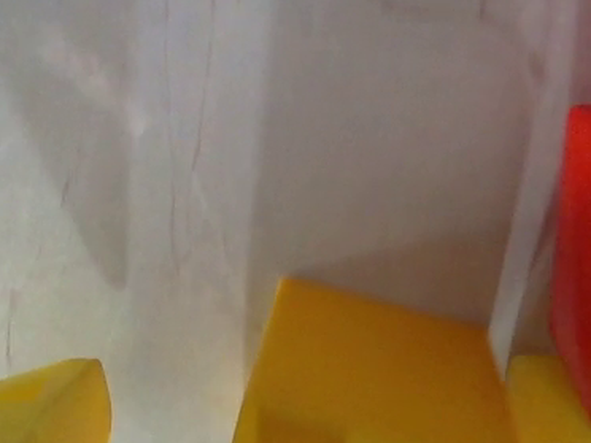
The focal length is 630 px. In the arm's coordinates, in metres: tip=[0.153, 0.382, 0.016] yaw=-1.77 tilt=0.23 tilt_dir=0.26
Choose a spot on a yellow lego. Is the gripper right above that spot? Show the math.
Yellow lego: at (374, 423)
Going straight down, the gripper lands at: (306, 374)
Offset right in the image ≈ 0.010 m
Offset up in the image ≈ 0.012 m, ignoring height (the point only appears below the landing spot because of the viewpoint)
Image right, in the arm's axes = (cos(yaw), sin(yaw)) = (cos(-1.77), sin(-1.77)) = (-0.198, -0.980)
Image up, in the arm's axes = (-sin(yaw), cos(yaw)) = (0.980, -0.198)
Move = offset right × image right + offset up × image up = 0.010 × (-0.198, -0.980) + 0.012 × (0.980, -0.198) = (0.010, -0.012) m
New position = tip + move = (0.153, 0.382) + (0.010, -0.012) = (0.163, 0.370) m
Distance to move = √(0.010² + (-0.012)²) = 0.016 m
Lined up (within 0.02 m)? 0.016 < 0.02, so yes
